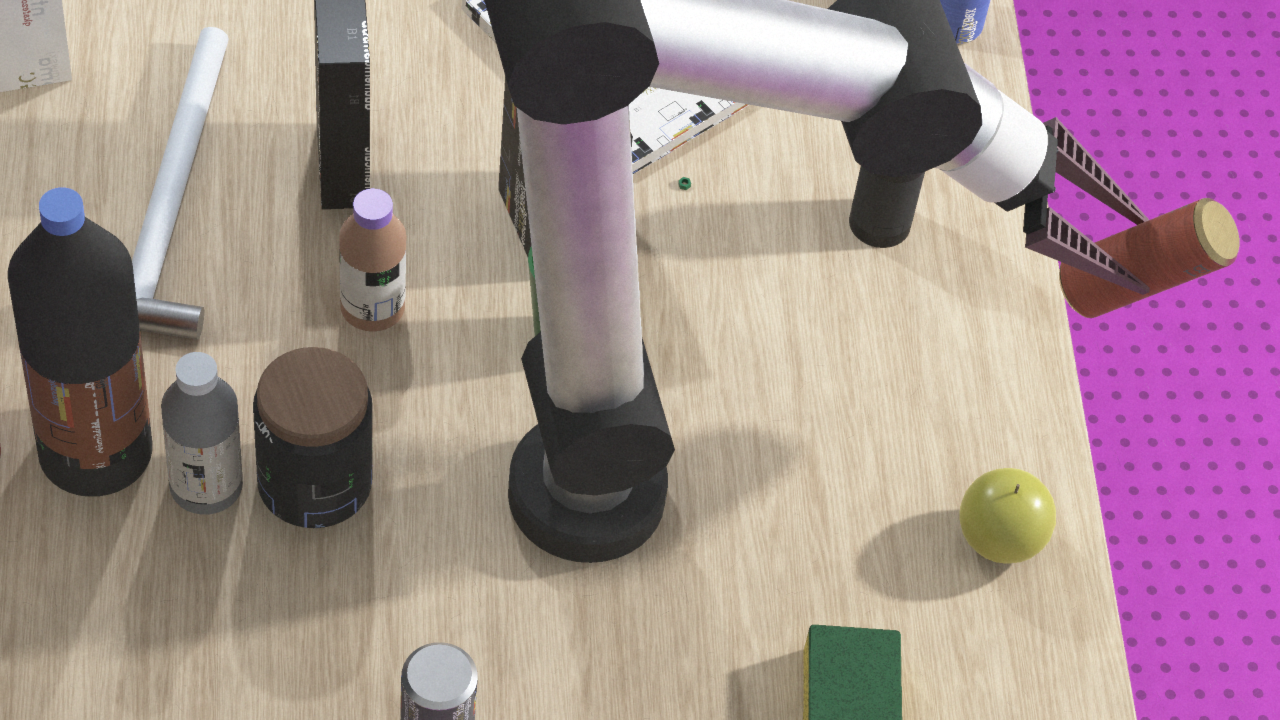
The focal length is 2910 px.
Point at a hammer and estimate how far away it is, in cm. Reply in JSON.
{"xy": [173, 193], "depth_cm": 237.7}
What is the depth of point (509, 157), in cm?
236.8
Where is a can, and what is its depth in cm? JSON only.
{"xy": [1157, 256], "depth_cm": 214.2}
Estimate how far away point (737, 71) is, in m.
1.860
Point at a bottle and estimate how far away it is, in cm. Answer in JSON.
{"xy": [372, 263], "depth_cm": 226.7}
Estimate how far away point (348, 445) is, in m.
2.151
